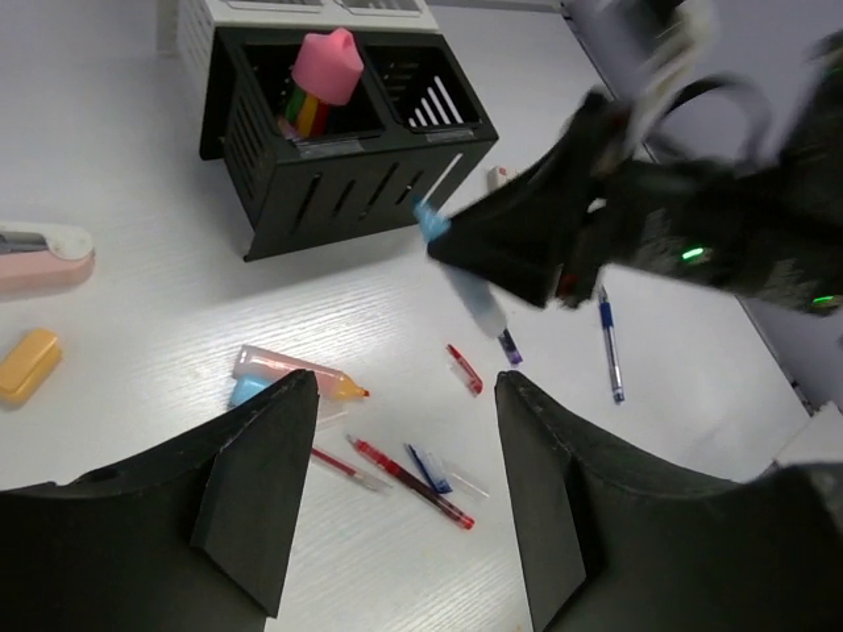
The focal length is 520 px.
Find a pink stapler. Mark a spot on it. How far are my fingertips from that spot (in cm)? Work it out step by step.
Where the fingertips would meet: pixel (404, 379), depth ≈ 14.9 cm
Pink stapler: pixel (42, 256), depth ≈ 32.7 cm
Forward = object depth − fingertip depth = 32.7 − 14.9 = 17.8 cm
Right of the fingertips ≈ -24.0 cm
Down from the fingertips ≈ -5.9 cm
Straight-line distance = √(forward² + right² + down²) = √(17.8² + (-24.0)² + (-5.9)²) = 30.5 cm
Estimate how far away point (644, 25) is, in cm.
20.5
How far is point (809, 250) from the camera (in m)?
0.22
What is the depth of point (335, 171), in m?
0.34
